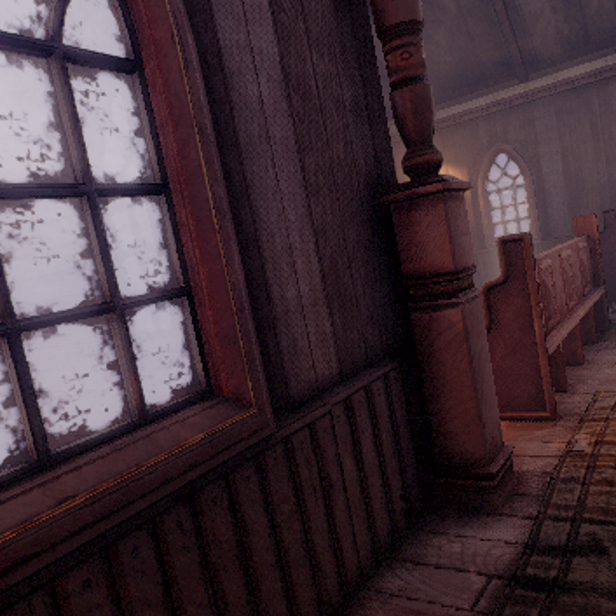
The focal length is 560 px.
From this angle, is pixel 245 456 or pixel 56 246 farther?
pixel 56 246

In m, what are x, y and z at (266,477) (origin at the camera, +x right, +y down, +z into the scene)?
(-0.14, 0.60, 1.96)

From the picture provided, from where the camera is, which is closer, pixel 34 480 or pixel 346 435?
pixel 34 480

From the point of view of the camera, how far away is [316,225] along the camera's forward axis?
2.44 meters

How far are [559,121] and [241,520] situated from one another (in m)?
11.8

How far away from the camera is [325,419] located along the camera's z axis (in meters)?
2.28

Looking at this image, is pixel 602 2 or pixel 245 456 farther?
pixel 602 2

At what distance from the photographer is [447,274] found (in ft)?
8.94

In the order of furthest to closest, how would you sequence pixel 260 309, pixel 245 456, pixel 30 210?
pixel 30 210 > pixel 260 309 > pixel 245 456

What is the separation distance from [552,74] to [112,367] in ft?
34.7

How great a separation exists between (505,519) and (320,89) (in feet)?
7.32

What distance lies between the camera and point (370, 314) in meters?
2.74

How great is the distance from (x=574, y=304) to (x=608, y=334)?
124 cm

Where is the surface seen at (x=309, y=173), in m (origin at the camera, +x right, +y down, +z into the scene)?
(0.01, -0.58, 2.44)

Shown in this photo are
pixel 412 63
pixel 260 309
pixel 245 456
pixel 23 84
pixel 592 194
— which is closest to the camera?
pixel 245 456

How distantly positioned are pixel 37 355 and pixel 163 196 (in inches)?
169

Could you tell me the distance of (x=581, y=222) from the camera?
20.0ft

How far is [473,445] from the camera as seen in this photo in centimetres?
281

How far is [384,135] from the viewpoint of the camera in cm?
306

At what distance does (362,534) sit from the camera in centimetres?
240

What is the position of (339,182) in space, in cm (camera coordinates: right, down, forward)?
(15, -58, 263)

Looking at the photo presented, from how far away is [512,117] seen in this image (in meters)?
11.9

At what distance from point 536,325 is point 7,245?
4.72 m
